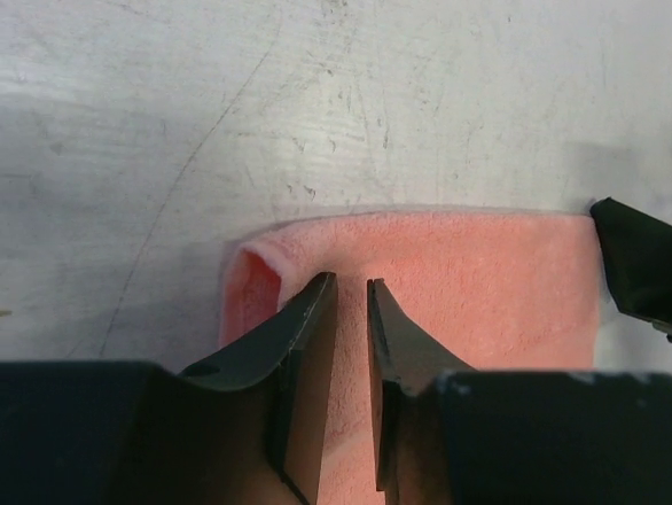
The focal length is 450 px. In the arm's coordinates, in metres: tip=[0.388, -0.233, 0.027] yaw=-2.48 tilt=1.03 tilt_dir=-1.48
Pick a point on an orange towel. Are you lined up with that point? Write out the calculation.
Orange towel: pixel (500, 286)
Going straight down, the gripper lands at: (329, 281)
Offset right in the image: about 0.107 m
Offset up in the image: about -0.015 m
Image right, in the arm's axes = (cos(yaw), sin(yaw)) = (cos(-2.48), sin(-2.48)) = (-0.789, -0.614)
Image up, in the arm's axes = (-sin(yaw), cos(yaw)) = (0.614, -0.789)
Move = offset right * image right + offset up * image up = 0.107 * (-0.789, -0.614) + (-0.015) * (0.614, -0.789) = (-0.094, -0.054) m
Goal = tip + move = (0.388, -0.233) + (-0.094, -0.054) = (0.294, -0.287) m
Length of the move = sqrt((-0.094)^2 + (-0.054)^2) = 0.108 m
Lined up (within 0.02 m)? 0.108 >= 0.02, so no
